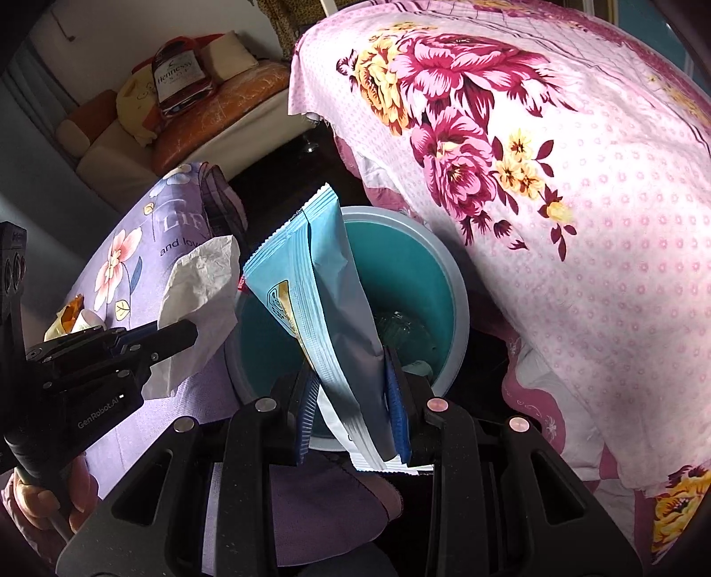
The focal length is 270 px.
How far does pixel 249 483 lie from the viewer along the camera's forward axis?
0.047 metres

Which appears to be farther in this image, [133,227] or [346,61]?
[133,227]

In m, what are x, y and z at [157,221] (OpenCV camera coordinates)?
(-0.282, -0.094, 0.320)

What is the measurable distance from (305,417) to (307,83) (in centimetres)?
58.3

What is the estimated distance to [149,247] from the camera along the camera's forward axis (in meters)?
0.299

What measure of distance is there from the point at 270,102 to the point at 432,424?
1044 mm

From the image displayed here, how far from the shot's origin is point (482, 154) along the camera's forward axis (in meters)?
0.184

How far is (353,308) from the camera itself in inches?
4.44

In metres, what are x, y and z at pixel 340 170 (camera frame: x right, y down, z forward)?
(-0.042, -0.456, 1.010)

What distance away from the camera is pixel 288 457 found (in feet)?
0.211

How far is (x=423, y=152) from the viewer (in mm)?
260

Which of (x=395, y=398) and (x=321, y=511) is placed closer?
(x=395, y=398)

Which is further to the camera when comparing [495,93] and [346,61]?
[346,61]

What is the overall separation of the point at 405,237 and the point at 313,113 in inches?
21.80

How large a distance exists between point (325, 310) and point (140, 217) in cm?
46.0

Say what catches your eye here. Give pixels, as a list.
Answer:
- bottle-shaped cushion (179,78)

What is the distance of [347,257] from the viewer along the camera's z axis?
11.5cm

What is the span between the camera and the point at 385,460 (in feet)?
0.316
